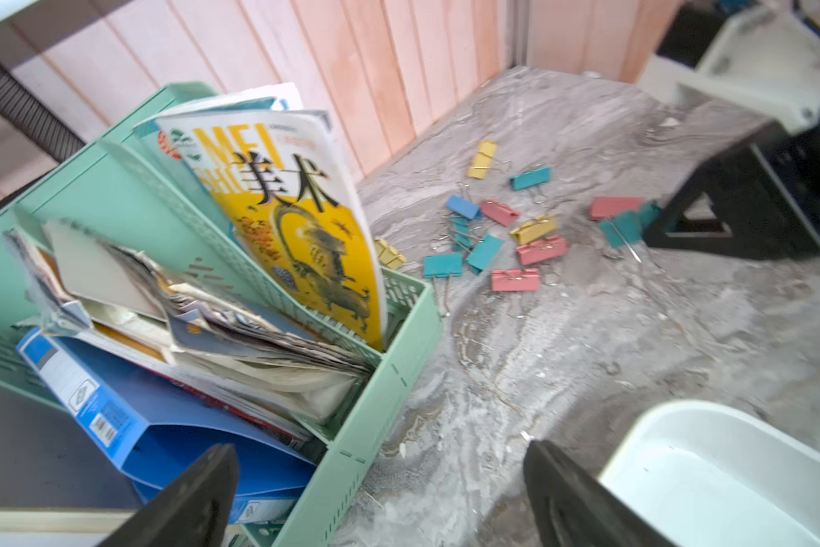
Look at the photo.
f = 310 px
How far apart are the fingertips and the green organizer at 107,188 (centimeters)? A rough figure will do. Around 34 centimeters to the green organizer at 107,188.
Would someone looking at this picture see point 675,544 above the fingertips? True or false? False.
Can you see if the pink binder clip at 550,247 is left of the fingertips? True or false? False
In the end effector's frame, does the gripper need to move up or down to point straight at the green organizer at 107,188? In the tool frame, pointing straight at the green organizer at 107,188 requires the gripper to move up.
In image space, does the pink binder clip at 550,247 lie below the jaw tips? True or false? False.
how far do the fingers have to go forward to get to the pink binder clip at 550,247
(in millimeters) 276 millimeters.
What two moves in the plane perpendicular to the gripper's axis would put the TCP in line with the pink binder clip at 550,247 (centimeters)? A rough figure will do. It's 20 centimeters right and 4 centimeters down in the gripper's frame.
